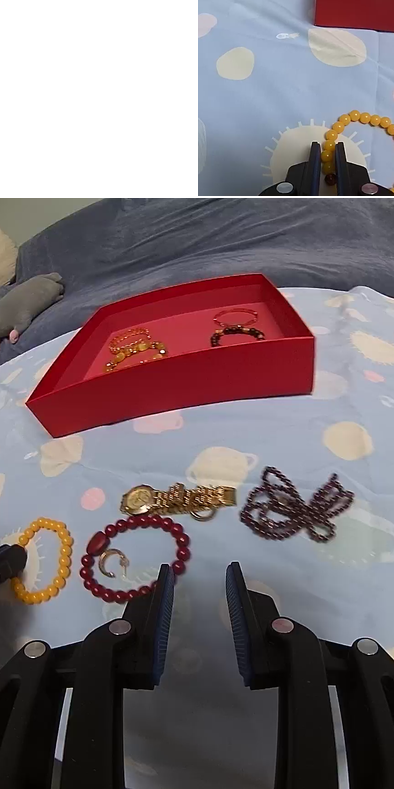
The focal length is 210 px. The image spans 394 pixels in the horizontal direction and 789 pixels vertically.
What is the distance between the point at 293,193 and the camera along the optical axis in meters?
0.076

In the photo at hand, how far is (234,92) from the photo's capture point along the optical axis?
0.150 meters

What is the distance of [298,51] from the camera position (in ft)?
0.559

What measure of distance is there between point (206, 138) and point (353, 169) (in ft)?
0.319

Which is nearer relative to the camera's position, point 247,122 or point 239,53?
point 247,122

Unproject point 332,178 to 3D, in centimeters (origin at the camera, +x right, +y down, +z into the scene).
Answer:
(2.0, 4.8, 11.5)

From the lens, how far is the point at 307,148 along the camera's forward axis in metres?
0.127

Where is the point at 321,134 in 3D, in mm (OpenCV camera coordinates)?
(16, 24, 131)

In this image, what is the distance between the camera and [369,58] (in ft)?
0.544

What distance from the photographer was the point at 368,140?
128 mm

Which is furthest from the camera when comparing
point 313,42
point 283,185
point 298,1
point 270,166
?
point 298,1

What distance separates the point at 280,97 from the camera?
0.147 meters

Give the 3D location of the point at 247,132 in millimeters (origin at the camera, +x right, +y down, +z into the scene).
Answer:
(-33, 22, 134)

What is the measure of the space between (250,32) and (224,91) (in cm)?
6.6

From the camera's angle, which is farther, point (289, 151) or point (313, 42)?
point (313, 42)

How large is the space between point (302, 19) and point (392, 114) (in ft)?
0.405

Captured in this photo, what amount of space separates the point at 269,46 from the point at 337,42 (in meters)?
0.060

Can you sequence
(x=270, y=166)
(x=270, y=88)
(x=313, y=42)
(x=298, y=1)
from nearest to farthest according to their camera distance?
(x=270, y=166) → (x=270, y=88) → (x=313, y=42) → (x=298, y=1)

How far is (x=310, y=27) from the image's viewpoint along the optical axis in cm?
18.5

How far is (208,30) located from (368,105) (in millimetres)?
166

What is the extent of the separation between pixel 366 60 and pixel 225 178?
0.139 m

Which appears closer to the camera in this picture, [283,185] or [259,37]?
[283,185]

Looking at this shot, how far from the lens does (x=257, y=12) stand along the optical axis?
20.1cm
